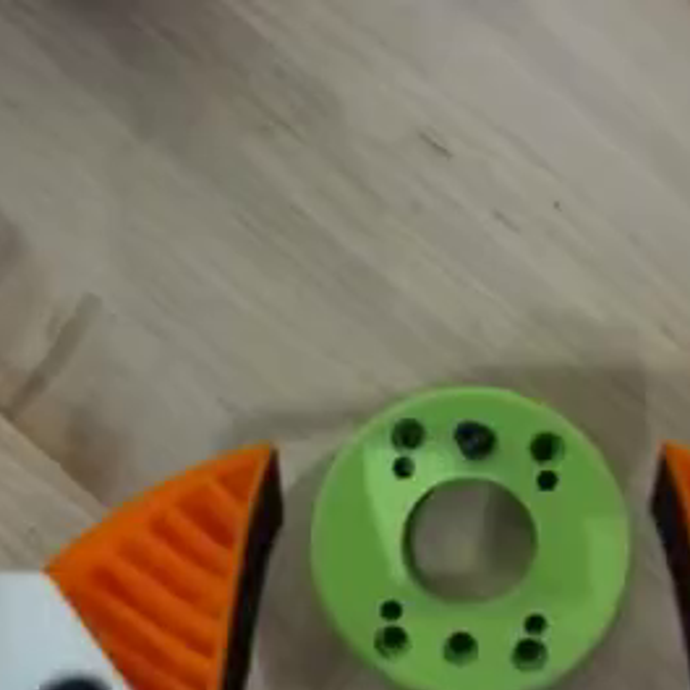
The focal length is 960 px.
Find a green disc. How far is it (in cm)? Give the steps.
Position in the image: (479, 652)
Endpoints: (312, 543), (628, 543)
Apparent size = 628 − 312 = 316 px
True size ≈ 8.7 cm
Depth = focal length × true size ÷ apparent size = 960 × 8.7 ÷ 316 = 26.4 cm
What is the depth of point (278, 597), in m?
0.282
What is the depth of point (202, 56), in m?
0.281
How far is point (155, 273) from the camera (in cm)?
28.2
